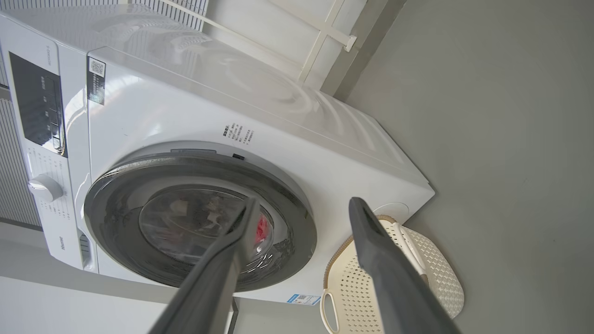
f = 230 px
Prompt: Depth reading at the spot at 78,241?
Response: 510 mm.

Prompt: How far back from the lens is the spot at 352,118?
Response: 669 mm.

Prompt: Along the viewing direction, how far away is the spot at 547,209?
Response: 336 mm.

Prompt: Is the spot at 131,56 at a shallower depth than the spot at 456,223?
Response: Yes.

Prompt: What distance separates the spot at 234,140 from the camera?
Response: 392 mm.

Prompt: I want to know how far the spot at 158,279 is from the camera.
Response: 557 mm.

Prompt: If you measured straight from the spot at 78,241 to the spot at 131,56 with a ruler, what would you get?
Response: 460 mm.

